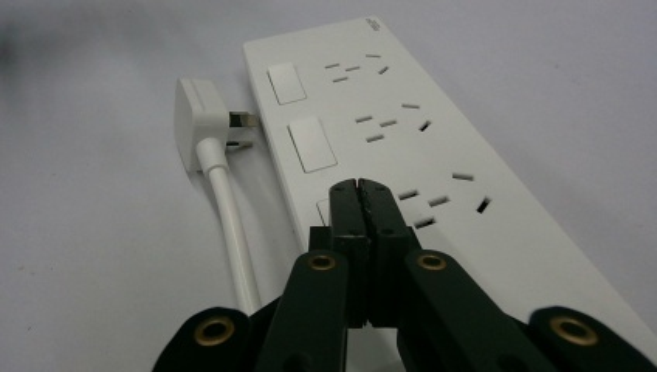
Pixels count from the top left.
I want the one farther from the camera, the point at 332,192 or the point at 332,110.
The point at 332,110, I'd say.

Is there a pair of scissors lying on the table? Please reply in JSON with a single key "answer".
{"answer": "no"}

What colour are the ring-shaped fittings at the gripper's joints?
Brassy gold

In this picture, how far from the camera is the point at 495,117? Give it in m.
I'd estimate 0.181 m.

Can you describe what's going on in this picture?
A power strip with several sockets and rocker switches lies on a plain pale surface, with its plug and cord resting to the left. A dark gripper with closed jaws reaches in from the bottom of the view, covering part of the strip.

I'm checking: the white power strip @ 403,132 further than 0.058 m from the camera?
yes

